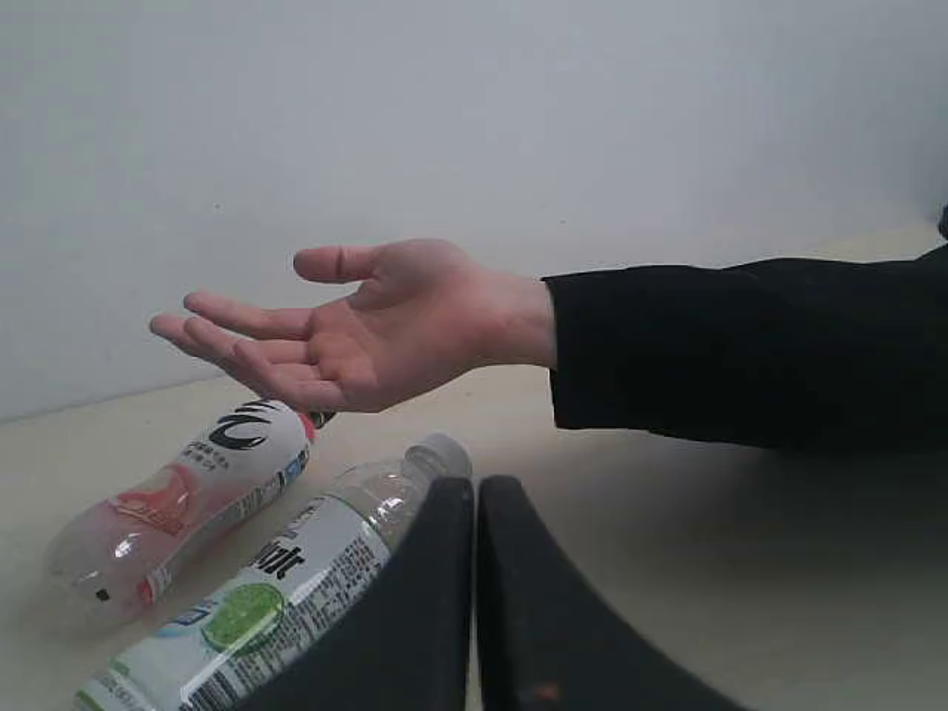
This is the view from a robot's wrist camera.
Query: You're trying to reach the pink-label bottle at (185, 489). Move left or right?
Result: Left
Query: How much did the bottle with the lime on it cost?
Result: Can't tell from the photo.
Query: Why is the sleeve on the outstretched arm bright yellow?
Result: The sleeve is black, not bright yellow.
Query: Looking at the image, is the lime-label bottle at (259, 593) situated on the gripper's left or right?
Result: Left
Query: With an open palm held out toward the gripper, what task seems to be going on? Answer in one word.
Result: Handover
